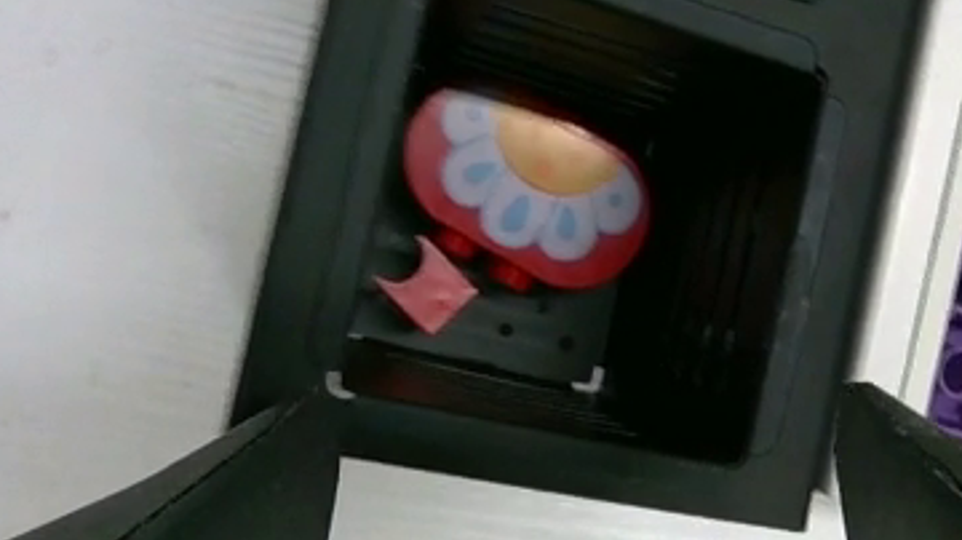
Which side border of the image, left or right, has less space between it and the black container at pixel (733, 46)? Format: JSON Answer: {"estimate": "right"}
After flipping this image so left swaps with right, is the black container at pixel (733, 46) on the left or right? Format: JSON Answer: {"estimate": "left"}
